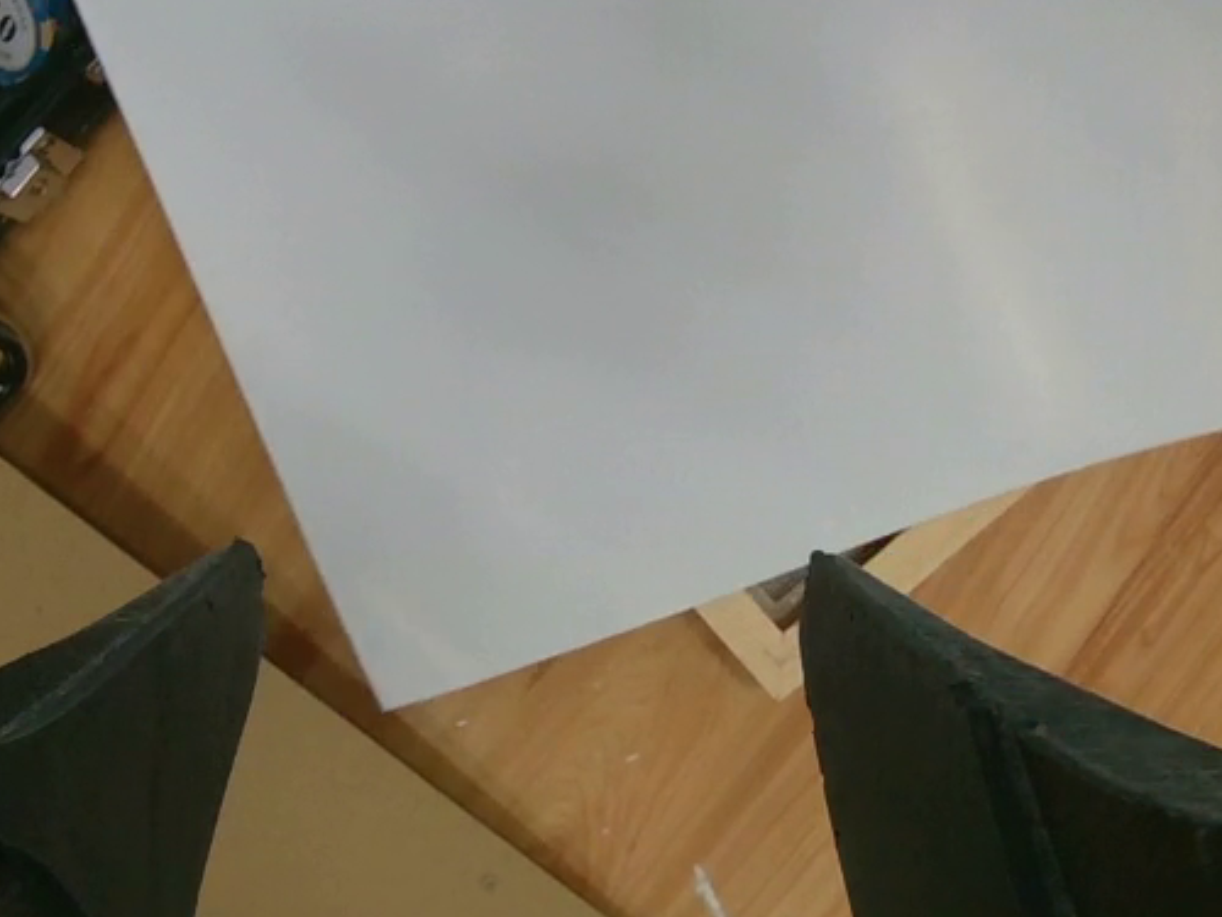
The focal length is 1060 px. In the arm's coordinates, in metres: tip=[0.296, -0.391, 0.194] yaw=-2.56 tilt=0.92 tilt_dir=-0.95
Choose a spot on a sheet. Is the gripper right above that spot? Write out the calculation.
Sheet: pixel (766, 194)
Spot straight below the gripper: (559, 520)
Error right in the picture ≈ 0.054 m
Error up in the picture ≈ 0.088 m
Picture right, in the arm's axes = (cos(yaw), sin(yaw)) = (cos(-2.56), sin(-2.56)) = (-0.836, -0.549)
Picture up, in the arm's axes = (-sin(yaw), cos(yaw)) = (0.549, -0.836)
Move = error right × picture right + error up × picture up = 0.054 × (-0.836, -0.549) + 0.088 × (0.549, -0.836) = (0.003, -0.103) m
Goal = tip + move = (0.296, -0.391) + (0.003, -0.103) = (0.299, -0.494) m
Distance to move = √(0.003² + (-0.103)²) = 0.103 m
Lined up (within 0.02 m)? 0.103 ≥ 0.02, so no
